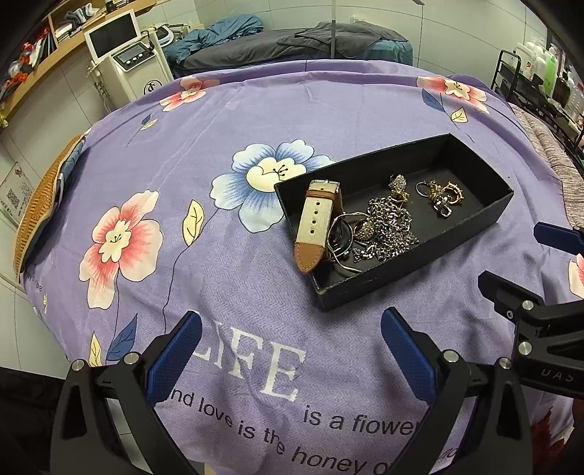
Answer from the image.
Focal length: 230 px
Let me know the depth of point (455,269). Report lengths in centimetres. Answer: 14.3
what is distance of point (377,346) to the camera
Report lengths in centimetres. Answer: 13.2
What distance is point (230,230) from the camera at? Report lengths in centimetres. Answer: 20.1
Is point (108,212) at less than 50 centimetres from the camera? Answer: yes
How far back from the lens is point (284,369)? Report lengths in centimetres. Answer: 13.3
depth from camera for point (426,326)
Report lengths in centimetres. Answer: 13.0
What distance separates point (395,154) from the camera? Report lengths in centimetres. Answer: 17.3
